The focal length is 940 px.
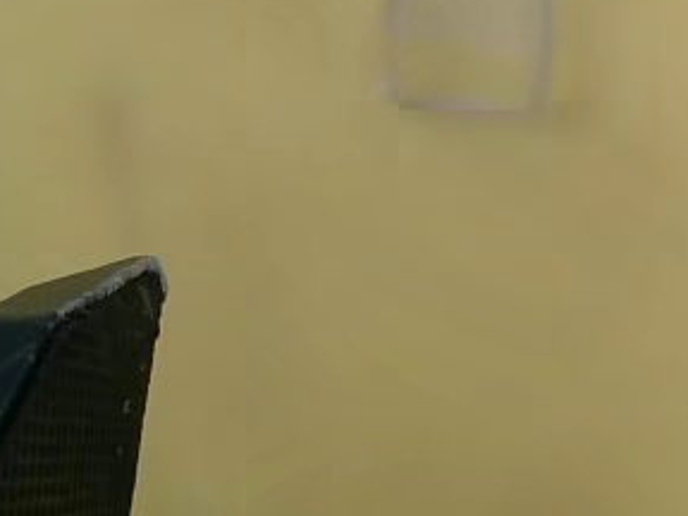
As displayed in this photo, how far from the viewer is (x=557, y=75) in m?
0.201

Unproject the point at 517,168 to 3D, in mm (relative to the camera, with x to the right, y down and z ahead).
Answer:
(35, -18, 188)

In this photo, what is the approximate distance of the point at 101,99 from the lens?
19.6cm

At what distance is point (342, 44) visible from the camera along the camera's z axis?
0.668ft

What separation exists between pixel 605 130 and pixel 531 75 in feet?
0.066

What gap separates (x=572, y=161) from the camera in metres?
0.189

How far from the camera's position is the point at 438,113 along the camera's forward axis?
0.640ft

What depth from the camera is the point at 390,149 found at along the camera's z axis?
0.624 feet

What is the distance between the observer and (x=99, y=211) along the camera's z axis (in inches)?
7.16

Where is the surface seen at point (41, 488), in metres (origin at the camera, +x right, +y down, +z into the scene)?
(-0.022, 0.017, 0.071)

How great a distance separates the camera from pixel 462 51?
0.666 feet

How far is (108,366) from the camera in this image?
0.288 feet

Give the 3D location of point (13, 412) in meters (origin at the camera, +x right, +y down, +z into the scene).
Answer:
(-0.023, 0.011, 0.068)
